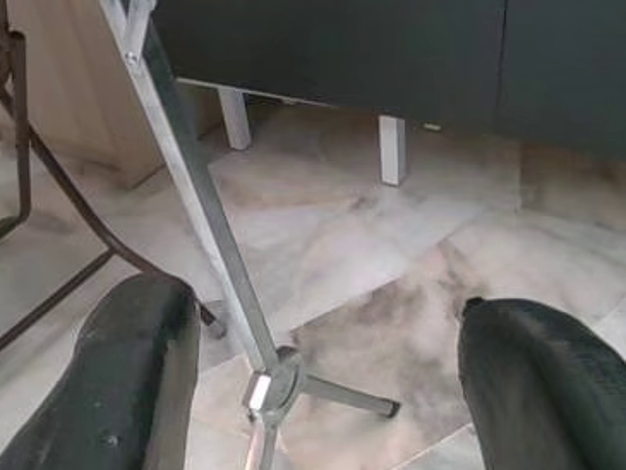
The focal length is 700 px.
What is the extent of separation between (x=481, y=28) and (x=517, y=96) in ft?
0.41

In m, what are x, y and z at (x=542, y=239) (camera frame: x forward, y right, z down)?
(1.300, 0.415, 0.009)

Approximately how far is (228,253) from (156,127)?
5.47 inches

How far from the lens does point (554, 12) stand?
101.6 cm

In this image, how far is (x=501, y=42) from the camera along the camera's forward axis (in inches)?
42.65

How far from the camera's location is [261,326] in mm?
682

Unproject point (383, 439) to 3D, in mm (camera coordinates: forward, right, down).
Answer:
(998, 98, 292)

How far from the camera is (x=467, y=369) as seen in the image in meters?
0.10

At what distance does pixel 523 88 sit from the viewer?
1.11 m

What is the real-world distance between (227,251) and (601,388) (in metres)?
0.55

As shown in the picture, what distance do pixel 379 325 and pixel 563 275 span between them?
33.2cm

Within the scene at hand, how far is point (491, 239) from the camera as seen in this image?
131.2 cm

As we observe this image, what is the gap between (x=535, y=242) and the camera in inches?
50.90

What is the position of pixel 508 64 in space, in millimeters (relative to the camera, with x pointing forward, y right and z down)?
(1100, 299, -263)

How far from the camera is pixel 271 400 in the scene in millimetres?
711

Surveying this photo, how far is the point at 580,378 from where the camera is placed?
0.248ft
